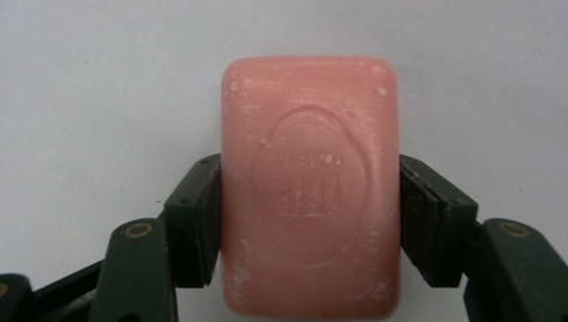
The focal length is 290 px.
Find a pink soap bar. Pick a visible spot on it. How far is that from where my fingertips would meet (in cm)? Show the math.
Where the fingertips would meet: pixel (306, 177), depth ≈ 11.2 cm
Pink soap bar: pixel (310, 234), depth ≈ 7.0 cm
Forward = object depth - fingertip depth = 7.0 - 11.2 = -4.2 cm
Right of the fingertips ≈ -0.2 cm
Down from the fingertips ≈ 1.1 cm
Straight-line distance = √(forward² + right² + down²) = √((-4.2)² + (-0.2)² + 1.1²) = 4.3 cm
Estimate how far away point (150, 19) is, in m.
0.11
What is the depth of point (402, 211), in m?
0.08
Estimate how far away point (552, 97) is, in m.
0.10
